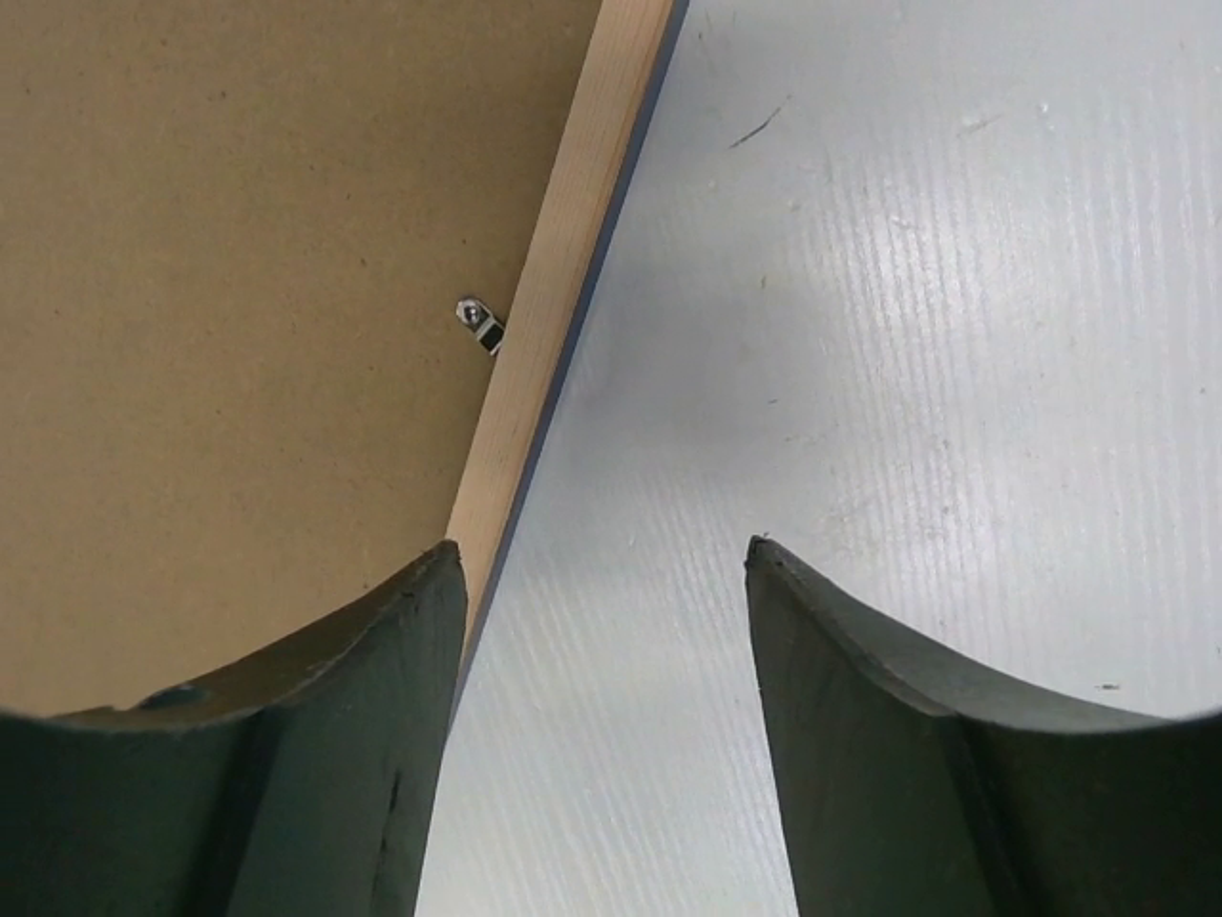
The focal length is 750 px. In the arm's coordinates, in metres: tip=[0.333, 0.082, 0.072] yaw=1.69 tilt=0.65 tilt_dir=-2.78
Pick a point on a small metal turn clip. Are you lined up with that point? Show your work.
Small metal turn clip: at (480, 321)
Spot straight below the gripper: (648, 477)
Error right in the image ≈ -0.045 m
Error up in the image ≈ 0.042 m
Image right, in the arm's axes = (cos(yaw), sin(yaw)) = (cos(1.69), sin(1.69)) = (-0.119, 0.993)
Image up, in the arm's axes = (-sin(yaw), cos(yaw)) = (-0.993, -0.119)
Move = error right × image right + error up × image up = -0.045 × (-0.119, 0.993) + 0.042 × (-0.993, -0.119) = (-0.036, -0.050) m
Goal = tip + move = (0.333, 0.082) + (-0.036, -0.050) = (0.297, 0.032) m
Length of the move = √((-0.036)² + (-0.050)²) = 0.062 m
Lined up (within 0.02 m)? 0.062 ≥ 0.02, so no
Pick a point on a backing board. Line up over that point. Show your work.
Backing board: at (231, 287)
Spot straight below the gripper: (648, 477)
Error right in the image ≈ -0.120 m
Error up in the image ≈ 0.052 m
Image right, in the arm's axes = (cos(yaw), sin(yaw)) = (cos(1.69), sin(1.69)) = (-0.119, 0.993)
Image up, in the arm's axes = (-sin(yaw), cos(yaw)) = (-0.993, -0.119)
Move = error right × image right + error up × image up = -0.120 × (-0.119, 0.993) + 0.052 × (-0.993, -0.119) = (-0.037, -0.125) m
Goal = tip + move = (0.333, 0.082) + (-0.037, -0.125) = (0.296, -0.043) m
Length of the move = √((-0.037)² + (-0.125)²) = 0.130 m
Lined up before the move (within 0.02 m)? 0.130 ≥ 0.02, so no
